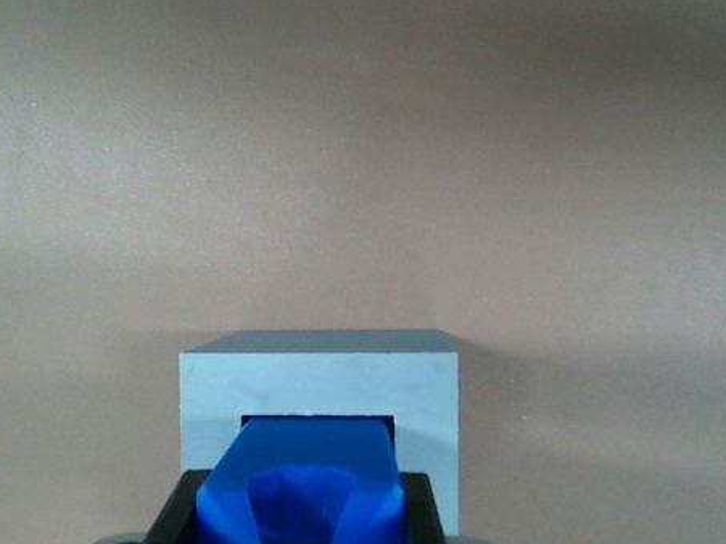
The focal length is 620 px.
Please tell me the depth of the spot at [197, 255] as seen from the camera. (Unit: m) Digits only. 0.279
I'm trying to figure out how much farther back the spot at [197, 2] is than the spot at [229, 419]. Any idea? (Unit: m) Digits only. 0.083
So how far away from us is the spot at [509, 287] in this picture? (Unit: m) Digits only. 0.275
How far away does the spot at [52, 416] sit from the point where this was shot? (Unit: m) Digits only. 0.281
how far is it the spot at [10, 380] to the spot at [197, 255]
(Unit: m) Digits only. 0.105
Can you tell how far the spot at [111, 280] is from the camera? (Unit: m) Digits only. 0.280
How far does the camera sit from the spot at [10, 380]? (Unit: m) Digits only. 0.282
